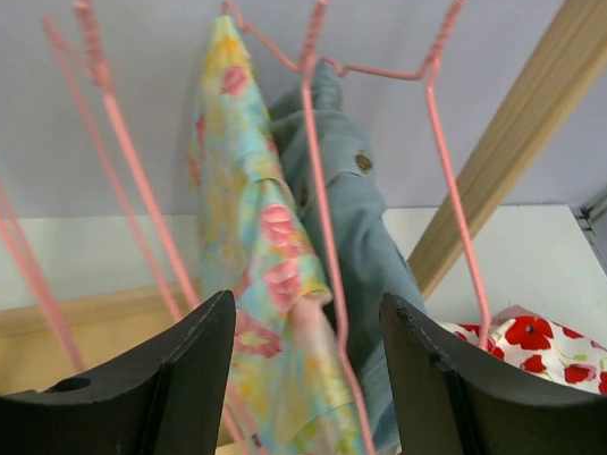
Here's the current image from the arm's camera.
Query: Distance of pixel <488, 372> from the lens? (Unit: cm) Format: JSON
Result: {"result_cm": 8.0}
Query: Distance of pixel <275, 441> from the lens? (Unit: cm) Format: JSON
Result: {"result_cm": 31.5}
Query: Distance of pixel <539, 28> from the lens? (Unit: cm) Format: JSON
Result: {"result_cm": 53.1}
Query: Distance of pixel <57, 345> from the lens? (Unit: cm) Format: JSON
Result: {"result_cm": 58.0}
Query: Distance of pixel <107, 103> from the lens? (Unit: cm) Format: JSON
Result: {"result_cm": 52.9}
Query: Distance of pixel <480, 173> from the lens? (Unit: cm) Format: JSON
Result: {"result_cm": 38.3}
